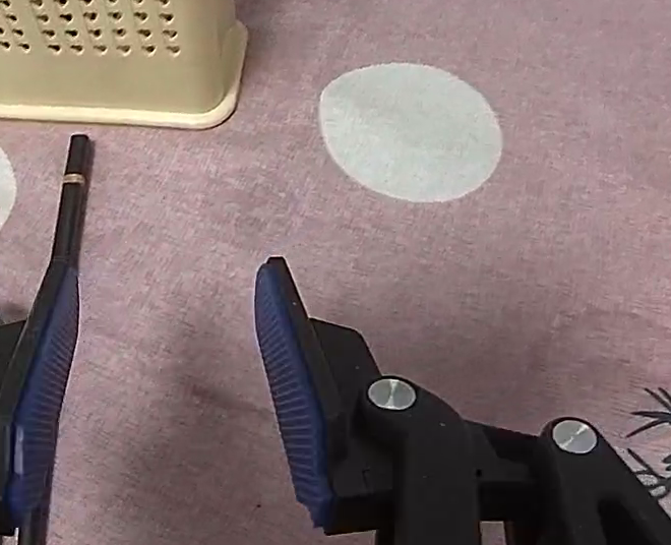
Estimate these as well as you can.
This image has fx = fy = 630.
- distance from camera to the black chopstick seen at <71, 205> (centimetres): 20.2
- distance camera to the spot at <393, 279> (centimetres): 20.1
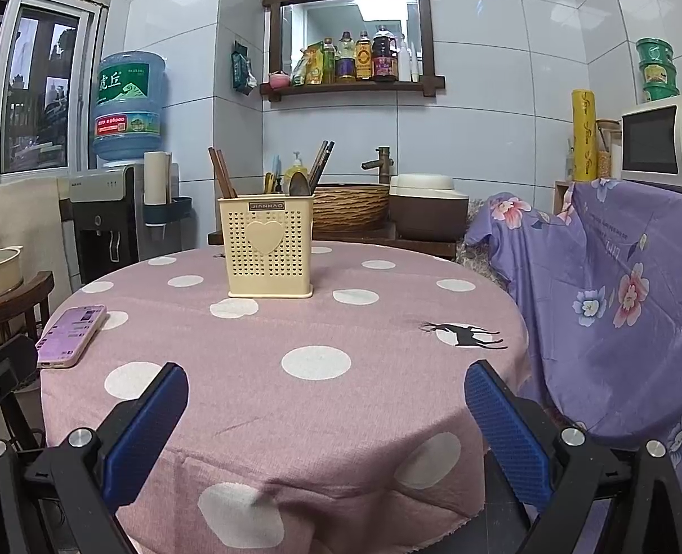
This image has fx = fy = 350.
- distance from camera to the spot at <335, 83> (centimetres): 121.9
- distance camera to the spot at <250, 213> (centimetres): 48.8
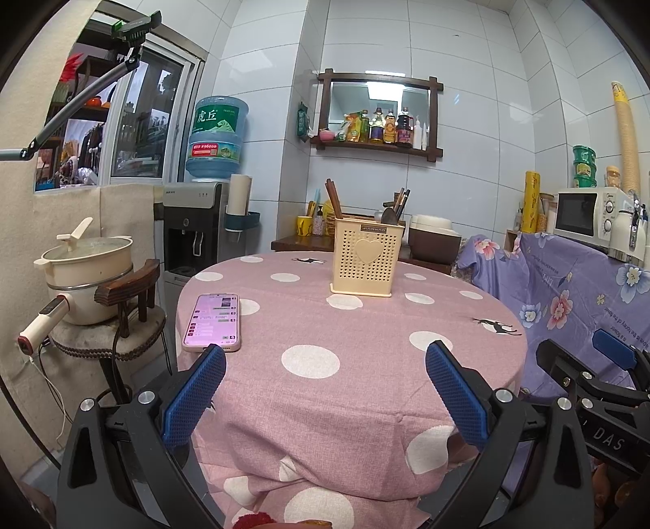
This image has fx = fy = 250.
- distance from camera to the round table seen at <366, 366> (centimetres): 28.4
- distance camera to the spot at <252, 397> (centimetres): 21.8
